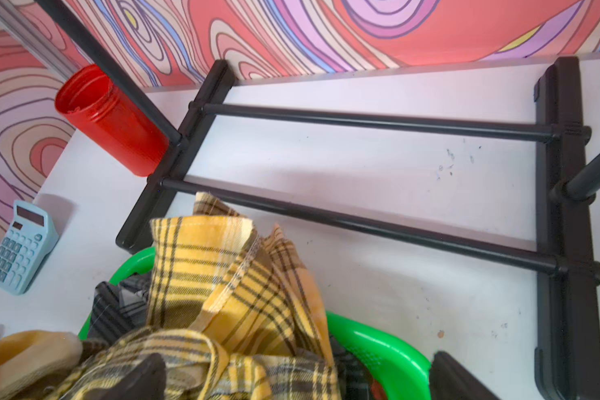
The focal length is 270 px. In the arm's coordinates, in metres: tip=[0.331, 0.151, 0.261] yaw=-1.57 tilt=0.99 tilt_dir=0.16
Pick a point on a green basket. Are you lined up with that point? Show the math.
Green basket: pixel (387, 349)
Going straight down, the gripper lands at: (352, 373)
Offset right in the picture: about 0.037 m
Offset up in the picture: about 0.016 m
Picture right, in the arm's axes = (cos(yaw), sin(yaw)) = (cos(-1.57), sin(-1.57)) = (0.001, -1.000)
Picture up, in the arm's axes = (-sin(yaw), cos(yaw)) = (1.000, 0.001)
Move = offset right * picture right + offset up * picture up = 0.037 * (0.001, -1.000) + 0.016 * (1.000, 0.001) = (0.016, -0.037) m
Goal = tip + move = (0.331, 0.151) + (0.016, -0.037) = (0.347, 0.114) m
Distance to move = sqrt(0.016^2 + (-0.037)^2) = 0.040 m
Lined up (within 0.02 m)? 0.040 >= 0.02, so no
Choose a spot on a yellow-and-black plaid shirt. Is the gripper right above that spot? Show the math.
Yellow-and-black plaid shirt: pixel (218, 272)
Going straight down, the gripper lands at: (352, 373)
Offset right in the picture: about -0.090 m
Offset up in the picture: about 0.065 m
Picture right, in the arm's axes = (cos(yaw), sin(yaw)) = (cos(-1.57), sin(-1.57)) = (0.001, -1.000)
Picture up, in the arm's axes = (-sin(yaw), cos(yaw)) = (1.000, 0.001)
Move = offset right * picture right + offset up * picture up = -0.090 * (0.001, -1.000) + 0.065 * (1.000, 0.001) = (0.065, 0.090) m
Goal = tip + move = (0.331, 0.151) + (0.065, 0.090) = (0.396, 0.241) m
Distance to move = sqrt(0.065^2 + 0.090^2) = 0.111 m
Lined up (within 0.02 m)? 0.111 >= 0.02, so no
